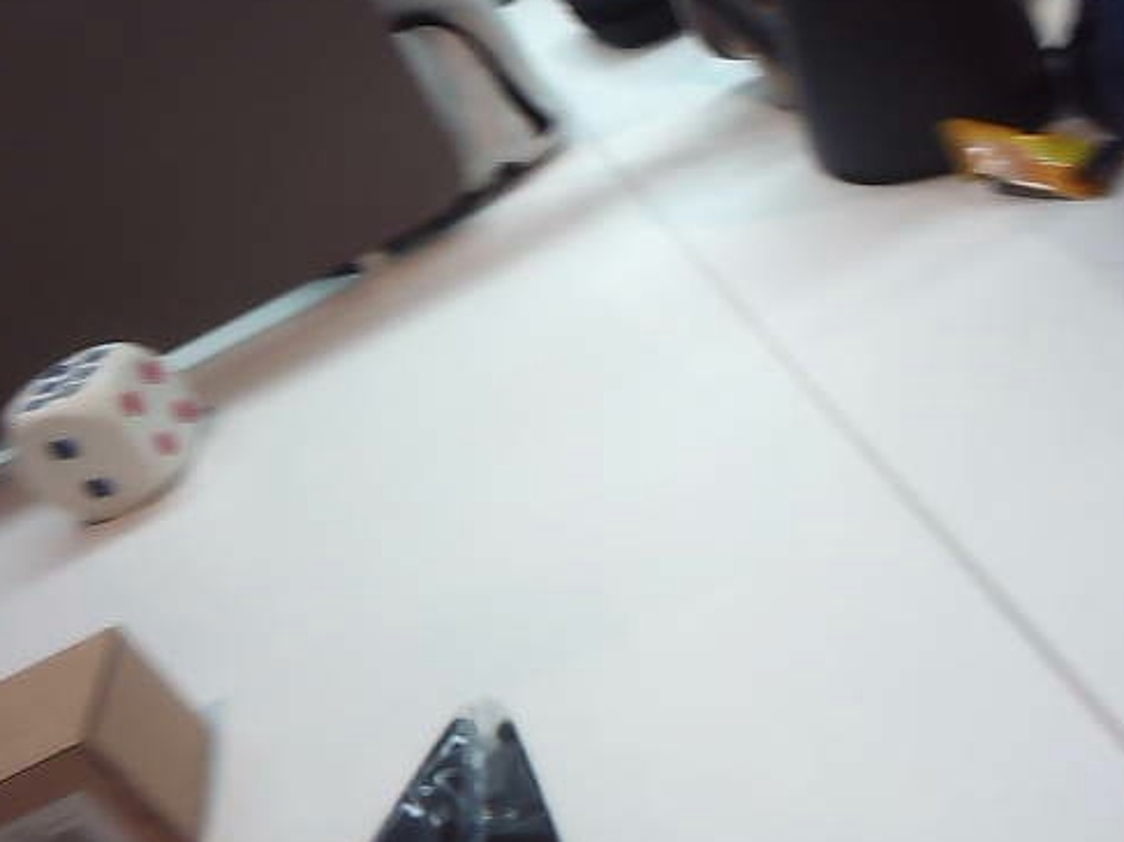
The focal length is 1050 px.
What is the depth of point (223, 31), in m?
0.713
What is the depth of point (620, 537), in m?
0.444
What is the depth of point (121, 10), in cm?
69.2
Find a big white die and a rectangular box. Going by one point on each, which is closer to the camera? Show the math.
Big white die: at (100, 426), depth ≈ 62.7 cm
Rectangular box: at (65, 769), depth ≈ 37.0 cm
Compare the depths: 37.0 < 62.7
Answer: rectangular box
